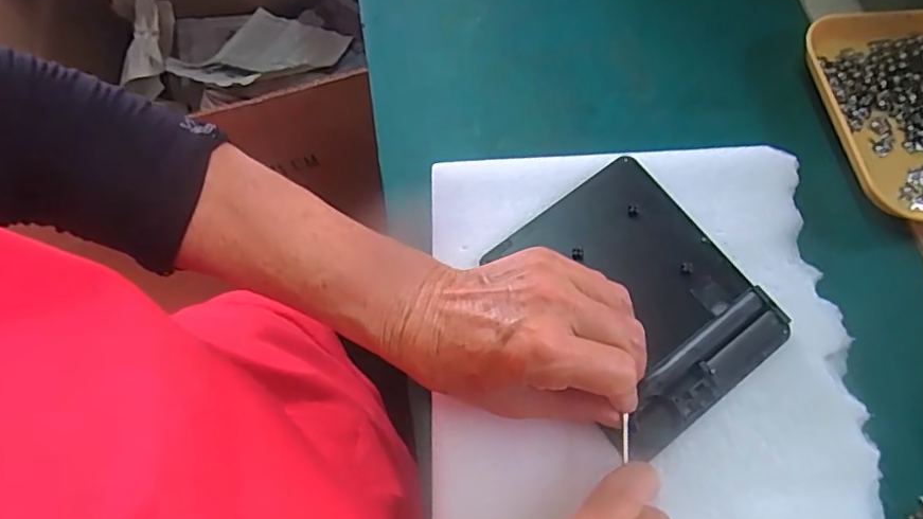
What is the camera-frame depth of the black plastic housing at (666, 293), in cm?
31.4
